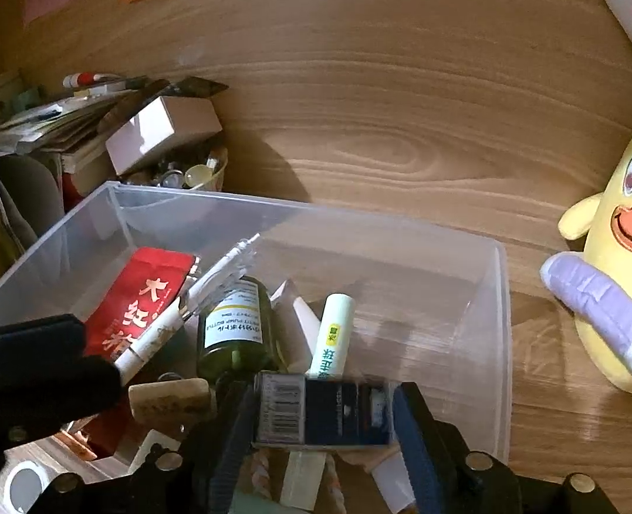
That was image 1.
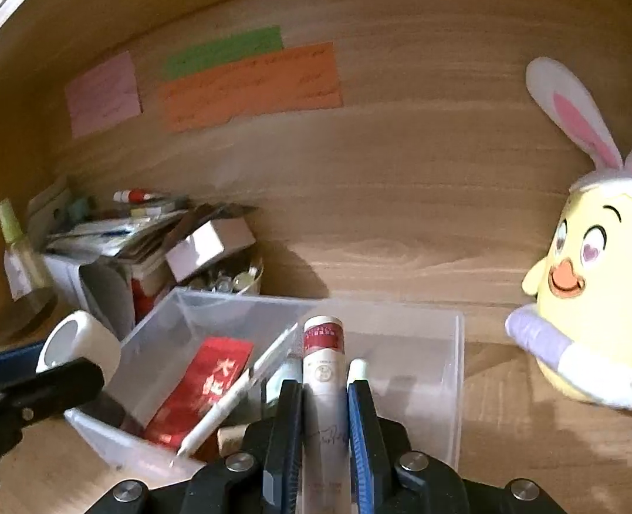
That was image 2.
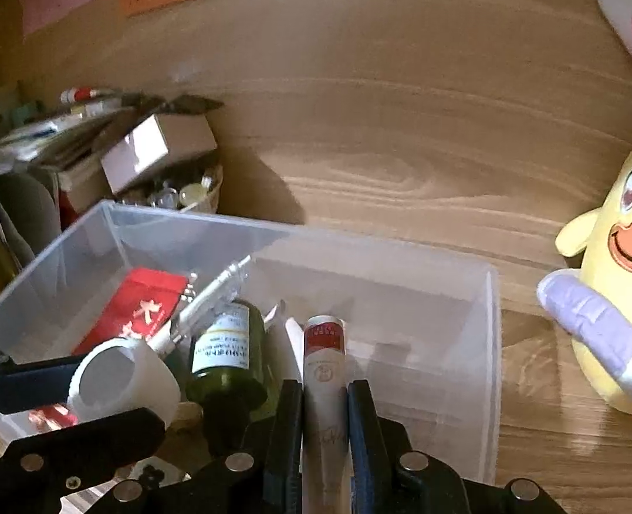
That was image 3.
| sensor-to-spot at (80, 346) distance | 181 millimetres. |
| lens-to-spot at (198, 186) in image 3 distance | 271 millimetres. |
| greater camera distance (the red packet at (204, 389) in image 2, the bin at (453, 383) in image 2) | The red packet. |
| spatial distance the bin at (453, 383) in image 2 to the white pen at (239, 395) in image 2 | 146 millimetres. |
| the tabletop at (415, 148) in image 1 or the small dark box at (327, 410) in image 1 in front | The small dark box. |
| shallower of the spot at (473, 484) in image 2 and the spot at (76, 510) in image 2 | The spot at (473, 484) in image 2. |
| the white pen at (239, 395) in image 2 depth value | 238 millimetres. |
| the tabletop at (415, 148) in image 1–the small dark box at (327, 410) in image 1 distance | 218 millimetres. |
